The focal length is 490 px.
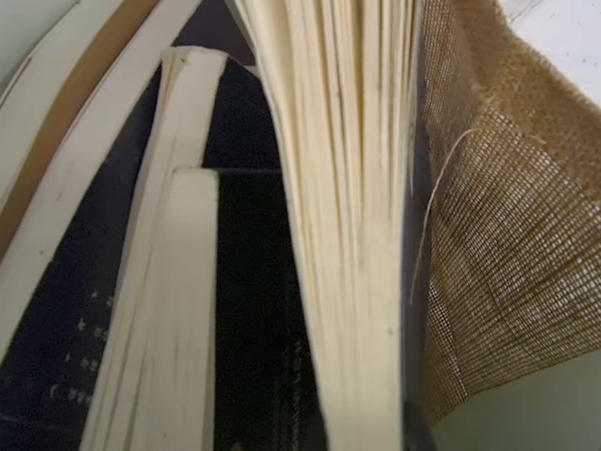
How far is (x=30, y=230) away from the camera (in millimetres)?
137

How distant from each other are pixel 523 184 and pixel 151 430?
12.3cm

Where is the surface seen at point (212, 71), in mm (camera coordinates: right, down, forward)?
(-23, -39, 130)

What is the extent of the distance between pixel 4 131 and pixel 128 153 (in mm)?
33

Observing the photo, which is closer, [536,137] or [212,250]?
[212,250]

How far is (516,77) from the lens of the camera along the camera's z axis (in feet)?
0.436

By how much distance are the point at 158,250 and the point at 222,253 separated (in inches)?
0.59

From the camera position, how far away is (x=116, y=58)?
0.155 metres

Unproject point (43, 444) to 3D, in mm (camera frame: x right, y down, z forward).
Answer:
(-60, 48, 135)

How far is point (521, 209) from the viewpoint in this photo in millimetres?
161

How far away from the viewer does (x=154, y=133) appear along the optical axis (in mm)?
137

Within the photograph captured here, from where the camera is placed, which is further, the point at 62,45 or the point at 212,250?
the point at 62,45

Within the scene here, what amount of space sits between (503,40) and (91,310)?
13.4 cm

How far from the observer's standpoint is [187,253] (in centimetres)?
11.7

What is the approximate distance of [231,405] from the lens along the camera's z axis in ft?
0.382

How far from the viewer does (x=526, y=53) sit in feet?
0.410

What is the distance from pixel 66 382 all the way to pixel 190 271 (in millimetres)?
48

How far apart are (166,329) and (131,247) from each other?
0.068ft

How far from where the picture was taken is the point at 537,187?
0.148 m

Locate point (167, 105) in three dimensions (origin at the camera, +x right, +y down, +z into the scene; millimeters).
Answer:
(-34, -30, 132)
